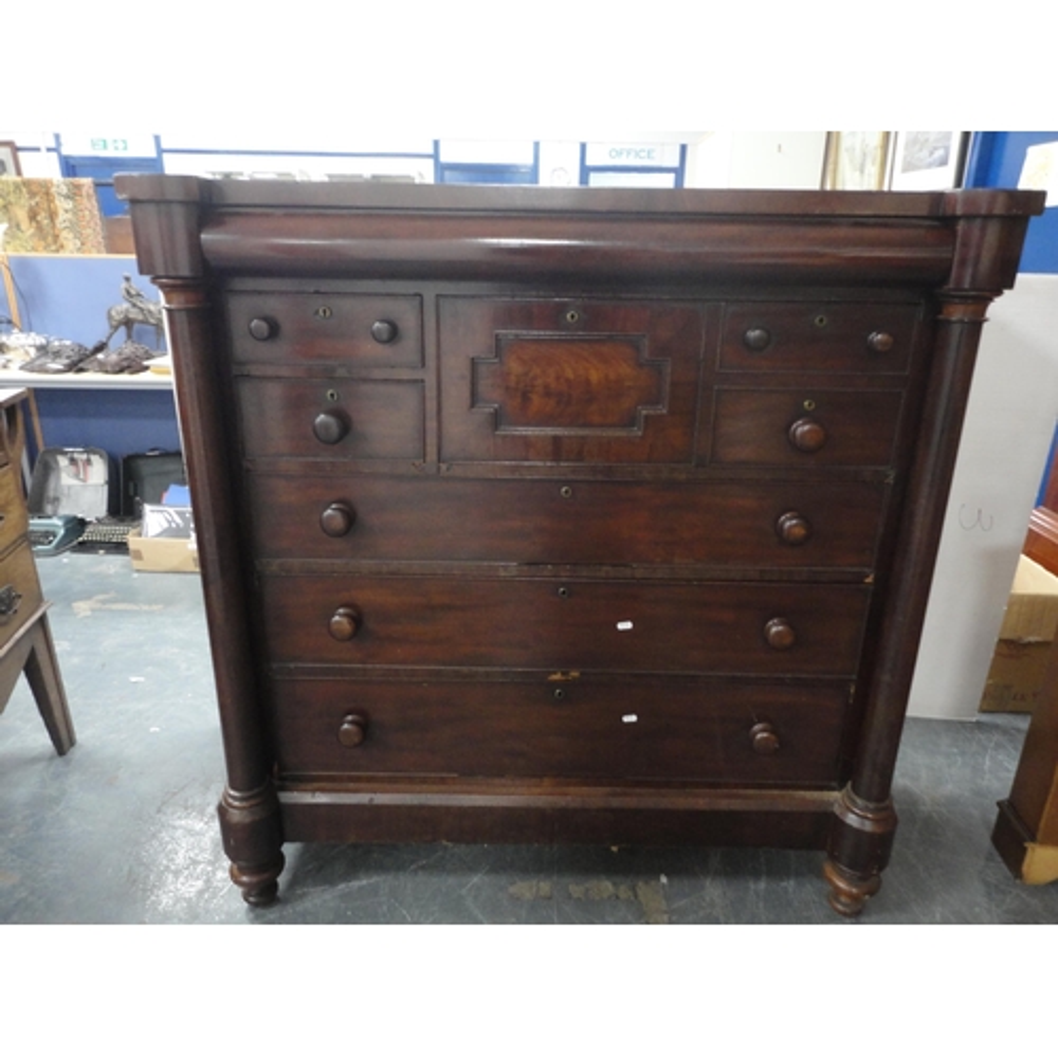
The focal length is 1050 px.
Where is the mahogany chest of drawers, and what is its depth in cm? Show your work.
Location: (570, 500)
Endpoints: (195, 513), (944, 487)
Size in pixels = sqrt((944 - 195)**2 + (513 - 487)**2) = 749 px
Actual size ~ 118.7 cm
Distance from the camera = focal length * actual size / size in pixels = 1050 * 118.7 / 749 = 166.4 cm
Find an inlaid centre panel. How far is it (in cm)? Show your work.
Location: (570, 379)
Endpoints: (443, 379), (697, 381)
Size in pixels = sqrt((697 - 443)**2 + (381 - 379)**2) = 254 px
Actual size ~ 38.8 cm
Distance from the camera = focal length * actual size / size in pixels = 1050 * 38.8 / 254 = 160.4 cm
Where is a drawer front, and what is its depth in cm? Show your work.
Location: (566, 519)
Endpoints: (254, 519), (877, 525)
Size in pixels = sqrt((877 - 254)**2 + (525 - 519)**2) = 623 px
Actual size ~ 99.6 cm
Distance from the camera = focal length * actual size / size in pixels = 1050 * 99.6 / 623 = 167.9 cm
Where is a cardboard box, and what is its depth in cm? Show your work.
Location: (163, 555)
Endpoints: (130, 549), (197, 559)
Size in pixels = sqrt((197 - 130)**2 + (559 - 549)**2) = 68 px
Actual size ~ 20.8 cm
Distance from the camera = focal length * actual size / size in pixels = 1050 * 20.8 / 68 = 321.2 cm
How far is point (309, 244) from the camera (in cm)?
151.1
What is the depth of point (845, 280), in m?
1.546
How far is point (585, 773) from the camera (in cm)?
183.9
